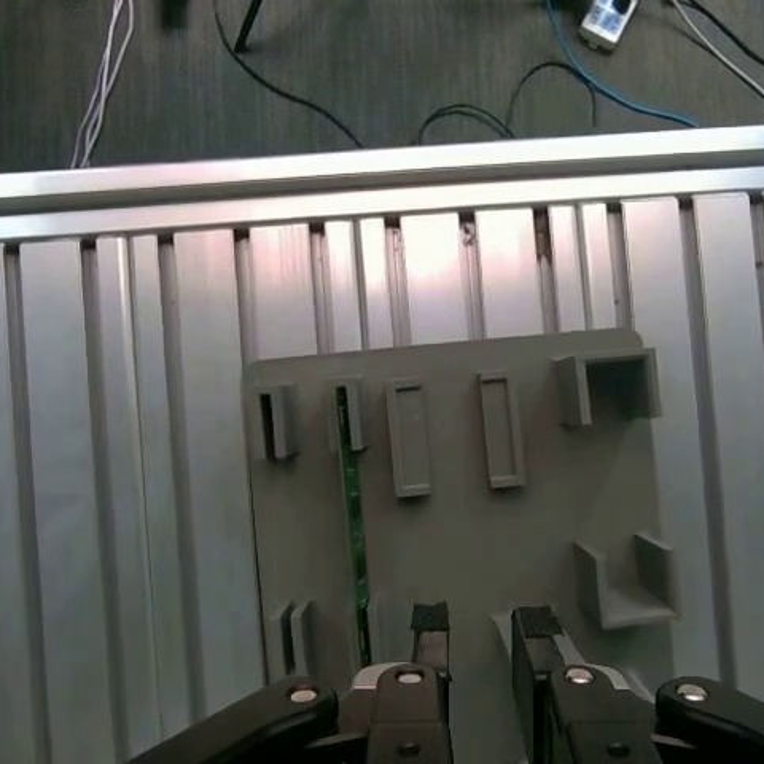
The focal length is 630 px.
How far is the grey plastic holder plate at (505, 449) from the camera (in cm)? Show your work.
True size ≈ 20.4 cm
Edge pixels: (260, 571), (657, 537)
Apparent size = √((657 - 260)² + (571 - 537)²) = 398 px
Depth = focal length · true size / apparent size = 630 · 20.4 / 398 = 32.3 cm
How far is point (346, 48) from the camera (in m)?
1.182
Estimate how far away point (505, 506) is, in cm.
32.3
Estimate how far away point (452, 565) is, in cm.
32.1
